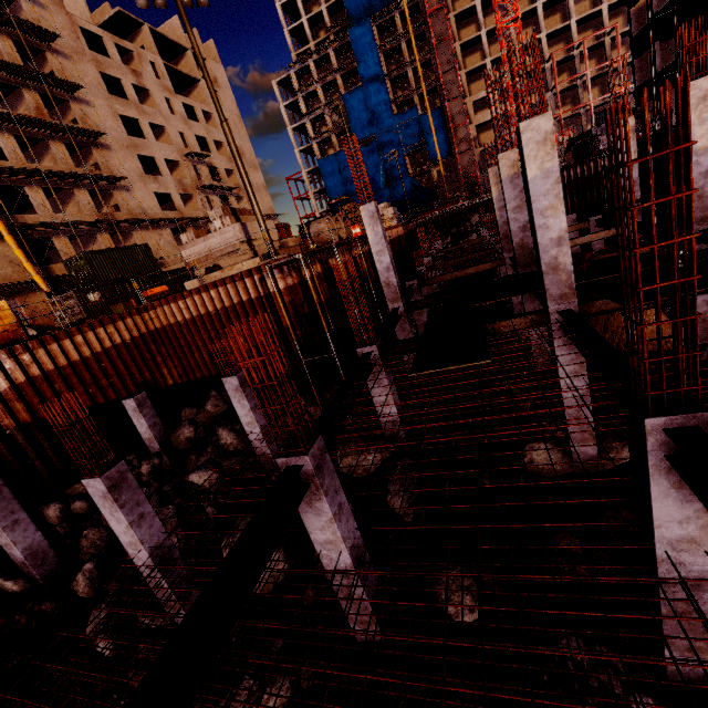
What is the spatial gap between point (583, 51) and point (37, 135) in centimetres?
6800

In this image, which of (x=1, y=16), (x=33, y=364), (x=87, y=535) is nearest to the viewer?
(x=87, y=535)

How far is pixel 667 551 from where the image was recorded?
4.52m

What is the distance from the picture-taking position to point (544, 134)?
7254 mm

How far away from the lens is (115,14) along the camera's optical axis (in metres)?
41.2

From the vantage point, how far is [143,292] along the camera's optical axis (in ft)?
96.3

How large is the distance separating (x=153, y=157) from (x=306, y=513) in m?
48.8

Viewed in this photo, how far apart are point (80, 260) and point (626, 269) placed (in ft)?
109

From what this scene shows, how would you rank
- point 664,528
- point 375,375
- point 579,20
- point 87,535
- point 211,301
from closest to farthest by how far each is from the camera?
point 664,528
point 375,375
point 87,535
point 211,301
point 579,20

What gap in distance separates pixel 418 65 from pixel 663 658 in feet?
242

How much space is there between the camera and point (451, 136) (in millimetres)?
62000

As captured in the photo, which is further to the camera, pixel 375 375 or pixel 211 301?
pixel 211 301

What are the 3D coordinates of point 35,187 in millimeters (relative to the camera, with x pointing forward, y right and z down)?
(28562, -25662, -13433)

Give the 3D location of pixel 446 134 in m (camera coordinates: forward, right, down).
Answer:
(60.50, 15.79, -37.53)

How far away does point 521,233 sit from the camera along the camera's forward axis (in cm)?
1241

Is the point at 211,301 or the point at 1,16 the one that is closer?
the point at 211,301

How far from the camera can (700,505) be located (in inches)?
165

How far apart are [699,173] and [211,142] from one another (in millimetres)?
57222

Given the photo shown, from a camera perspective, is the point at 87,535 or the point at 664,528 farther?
the point at 87,535

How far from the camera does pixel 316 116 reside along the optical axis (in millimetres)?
67312

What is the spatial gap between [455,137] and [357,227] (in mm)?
43090

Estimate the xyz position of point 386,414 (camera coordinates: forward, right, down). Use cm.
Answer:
(1033, 95, 176)

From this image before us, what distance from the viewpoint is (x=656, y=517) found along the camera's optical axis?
439cm
